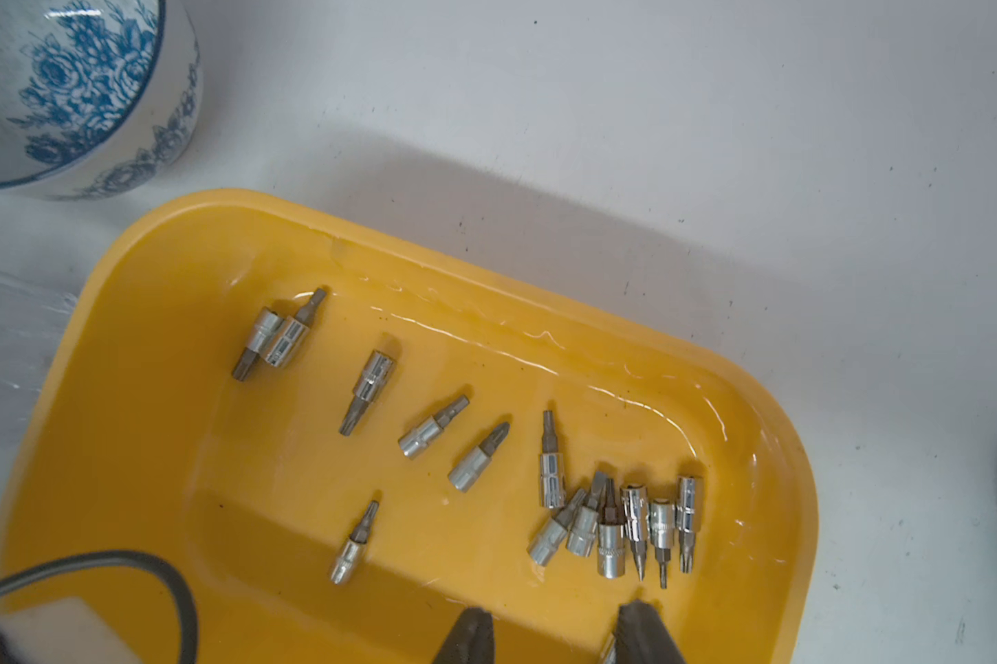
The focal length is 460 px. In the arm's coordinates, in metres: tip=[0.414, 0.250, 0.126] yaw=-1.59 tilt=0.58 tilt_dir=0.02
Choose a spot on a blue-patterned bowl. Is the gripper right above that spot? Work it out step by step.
Blue-patterned bowl: at (13, 56)
Where the gripper would land: (527, 507)
Error right in the image ≈ -0.230 m
Error up in the image ≈ 0.184 m
Image right, in the arm's axes = (cos(yaw), sin(yaw)) = (cos(-1.59), sin(-1.59)) = (-0.019, -1.000)
Image up, in the arm's axes = (-sin(yaw), cos(yaw)) = (1.000, -0.019)
Move = error right × image right + error up × image up = -0.230 × (-0.019, -1.000) + 0.184 × (1.000, -0.019) = (0.188, 0.227) m
New position = tip + move = (0.414, 0.250) + (0.188, 0.227) = (0.602, 0.477) m
Distance to move = √(0.188² + 0.227²) = 0.295 m
Lined up (within 0.02 m)? 0.295 ≥ 0.02, so no
